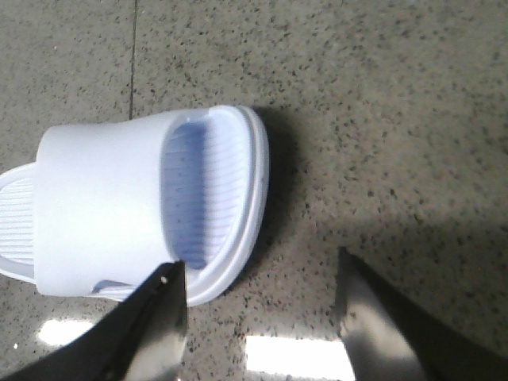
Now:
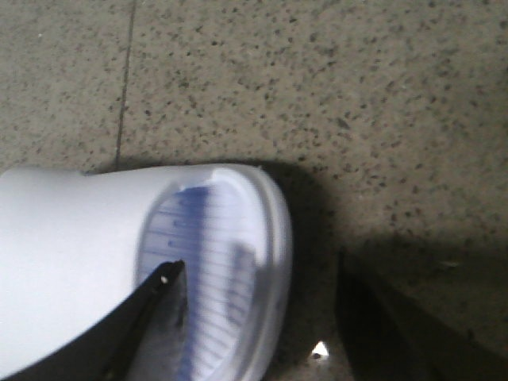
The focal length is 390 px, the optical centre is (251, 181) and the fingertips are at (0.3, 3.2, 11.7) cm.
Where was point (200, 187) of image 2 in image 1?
[200, 121]
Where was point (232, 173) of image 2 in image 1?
[224, 106]
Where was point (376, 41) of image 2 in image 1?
[314, 16]
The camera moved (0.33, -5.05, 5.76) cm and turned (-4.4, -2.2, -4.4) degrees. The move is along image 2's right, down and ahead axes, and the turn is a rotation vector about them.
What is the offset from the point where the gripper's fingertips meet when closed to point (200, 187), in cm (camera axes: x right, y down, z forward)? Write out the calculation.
In image 1: (200, 121)
Lens distortion: small
With the camera's turn undone = (200, 121) rotated by (4.4, 2.2, 4.4) degrees = (220, 87)
Disparity in y = 87 − 187 = -100 px
Pixels from centre = 87 − 181 = -94 px
Depth = (focal length × move down − pixels from centre × move ahead) / disparity = (390 × (-5.05) − (-94) × 5.76) / (-100) = (-1969.5 − (-541.44)) / (-100) = -1428.06 / (-100) = 14.3 cm
Right of the camera = (x − centre x) × depth / focal length = (200 − 251) × 14.3 / 390 = -1.9 cm
Down from the camera = (y − centre y) × depth / focal length = (187 − 181) × 14.3 / 390 = 0.2 cm
Offset = (right, down, depth) − fingertips = (-1.9, 0.2, 14.3) − (0.3, 3.2, 11.7) = (-2.2, -3.0, 2.6) cm
Between the fingers? no
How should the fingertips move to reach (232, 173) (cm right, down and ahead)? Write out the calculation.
In image 1: (224, 106)
Lens distortion: small
With the camera's turn undone = (224, 106) rotated by (4.4, 2.2, 4.4) degrees = (246, 73)
Disparity in y = 73 − 173 = -100 px
Pixels from centre = 73 − 181 = -108 px
Depth = (focal length × move down − pixels from centre × move ahead) / disparity = (390 × (-5.05) − (-108) × 5.76) / (-100) = (-1969.5 − (-622.08)) / (-100) = -1347.42 / (-100) = 13.5 cm
Right of the camera = (x − centre x) × depth / focal length = (232 − 251) × 13.5 / 390 = -0.7 cm
Down from the camera = (y − centre y) × depth / focal length = (173 − 181) × 13.5 / 390 = -0.3 cm
Offset = (right, down, depth) − fingertips = (-0.7, -0.3, 13.5) − (0.3, 3.2, 11.7) = (-1.0, -3.5, 1.8) cm
Between the fingers? no
